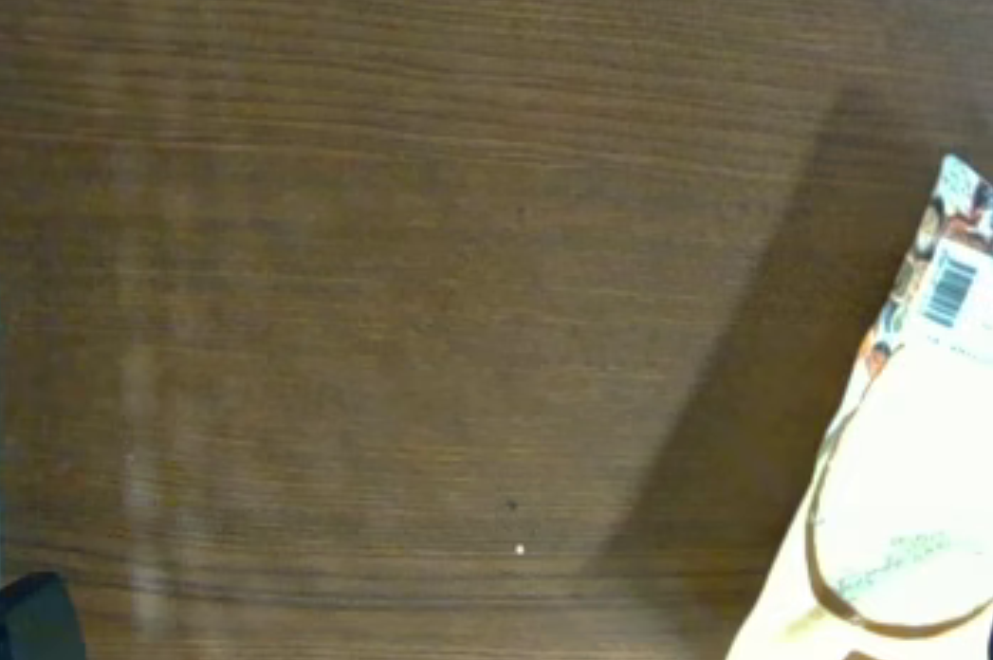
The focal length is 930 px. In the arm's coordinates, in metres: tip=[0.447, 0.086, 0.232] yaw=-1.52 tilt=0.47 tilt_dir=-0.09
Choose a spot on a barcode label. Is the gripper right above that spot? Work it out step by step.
Barcode label: pixel (946, 291)
Where the gripper would land: (494, 387)
Error right in the image: about 0.156 m
Error up in the image: about 0.036 m
Image right, in the arm's axes = (cos(yaw), sin(yaw)) = (cos(-1.52), sin(-1.52)) = (0.051, -0.999)
Image up, in the arm's axes = (-sin(yaw), cos(yaw)) = (0.999, 0.051)
Move = error right * image right + error up * image up = 0.156 * (0.051, -0.999) + 0.036 * (0.999, 0.051) = (0.044, -0.154) m
Target = tip + move = (0.447, 0.086) + (0.044, -0.154) = (0.491, -0.068) m
Distance to move = sqrt(0.044^2 + (-0.154)^2) = 0.160 m
Lined up (within 0.02 m)? 0.160 >= 0.02, so no
